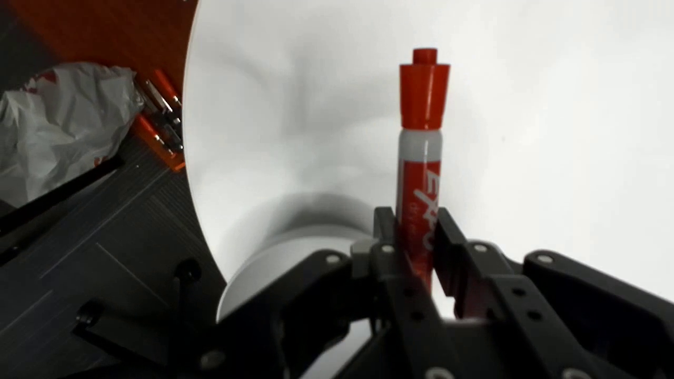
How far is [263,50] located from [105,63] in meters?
0.892

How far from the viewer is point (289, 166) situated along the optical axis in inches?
12.82

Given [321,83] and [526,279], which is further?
[321,83]

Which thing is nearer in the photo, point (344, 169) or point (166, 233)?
point (344, 169)

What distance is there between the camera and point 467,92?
304 millimetres

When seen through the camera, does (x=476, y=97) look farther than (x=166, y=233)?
No

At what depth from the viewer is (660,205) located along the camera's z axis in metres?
0.342

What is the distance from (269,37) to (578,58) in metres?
0.234

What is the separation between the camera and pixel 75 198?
110.6 cm

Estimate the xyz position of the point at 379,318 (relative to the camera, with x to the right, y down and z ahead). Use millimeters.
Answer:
(10, 34, 102)

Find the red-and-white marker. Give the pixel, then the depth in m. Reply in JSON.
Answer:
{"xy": [420, 173], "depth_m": 0.142}

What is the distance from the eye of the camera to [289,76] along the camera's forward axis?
0.974 feet

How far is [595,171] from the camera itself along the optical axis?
1.083ft

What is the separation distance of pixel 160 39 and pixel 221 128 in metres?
0.797

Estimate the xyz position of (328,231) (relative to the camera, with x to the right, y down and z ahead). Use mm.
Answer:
(-8, 31, 292)

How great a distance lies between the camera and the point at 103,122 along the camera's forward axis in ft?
2.900

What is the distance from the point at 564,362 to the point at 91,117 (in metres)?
0.997

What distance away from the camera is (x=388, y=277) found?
0.105m
